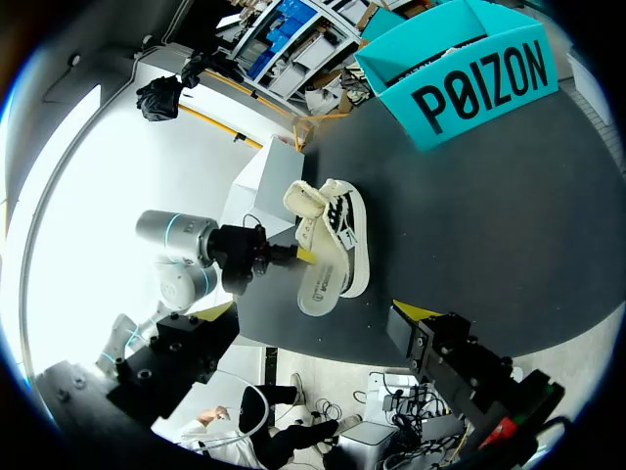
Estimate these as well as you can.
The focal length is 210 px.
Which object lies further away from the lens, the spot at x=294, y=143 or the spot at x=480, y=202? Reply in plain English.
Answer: Comparing the spot at x=294, y=143 with the spot at x=480, y=202, the object at greater depth is the spot at x=294, y=143.
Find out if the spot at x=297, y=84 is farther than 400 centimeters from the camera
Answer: No.
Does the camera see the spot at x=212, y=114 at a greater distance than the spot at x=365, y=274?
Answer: Yes.
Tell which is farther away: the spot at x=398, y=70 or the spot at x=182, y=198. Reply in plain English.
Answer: Of the two, the spot at x=398, y=70 and the spot at x=182, y=198, the farther is the spot at x=182, y=198.
